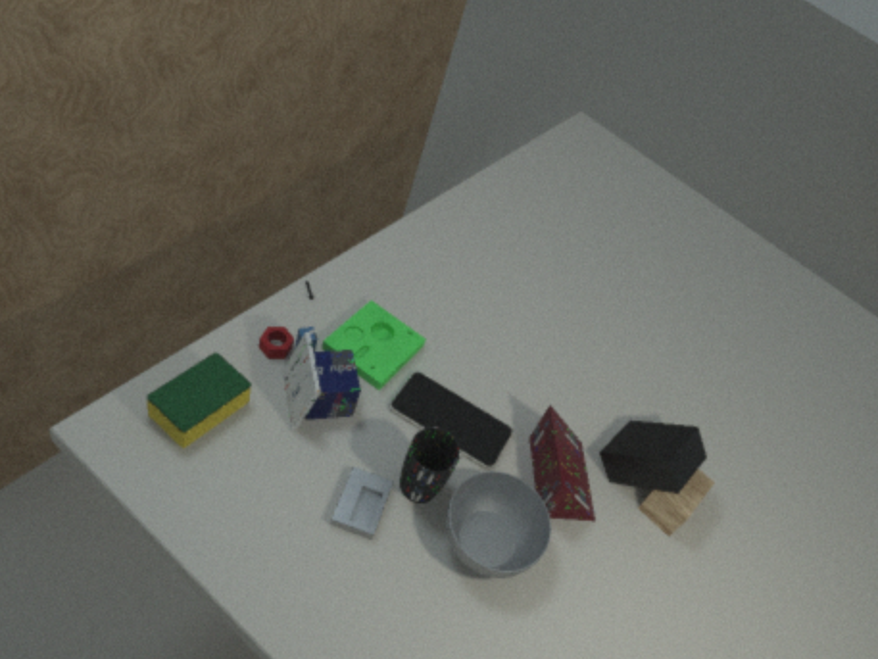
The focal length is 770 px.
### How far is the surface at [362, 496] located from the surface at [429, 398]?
Roughly 17.1 cm.

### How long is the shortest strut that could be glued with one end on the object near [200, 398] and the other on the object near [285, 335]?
Roughly 6.1 cm.

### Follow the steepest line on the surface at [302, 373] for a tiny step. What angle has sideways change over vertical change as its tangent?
Roughly 15 degrees.

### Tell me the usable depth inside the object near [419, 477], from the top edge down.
Roughly 8.2 cm.

